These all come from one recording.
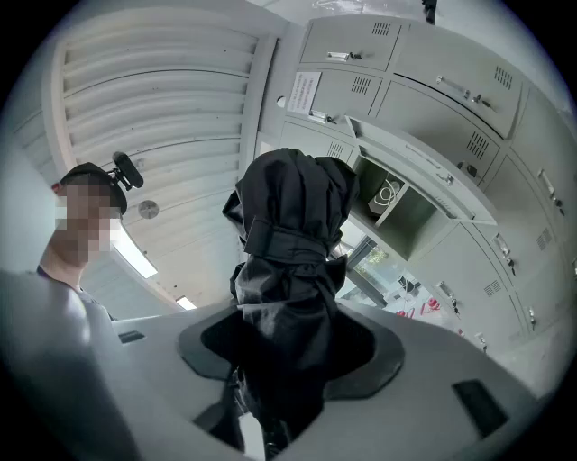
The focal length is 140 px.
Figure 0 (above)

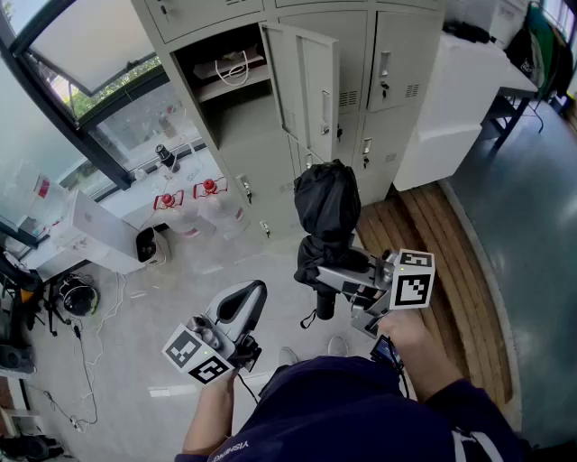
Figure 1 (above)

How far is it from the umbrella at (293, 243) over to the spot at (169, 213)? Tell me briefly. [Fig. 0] approx 195.4cm
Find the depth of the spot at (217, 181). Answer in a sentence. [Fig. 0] That's 160.3cm.
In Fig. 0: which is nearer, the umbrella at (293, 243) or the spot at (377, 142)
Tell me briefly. The umbrella at (293, 243), by the look of it.
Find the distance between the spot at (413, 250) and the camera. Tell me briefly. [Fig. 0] Somewhere near 48.0cm.
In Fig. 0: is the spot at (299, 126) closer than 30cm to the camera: no
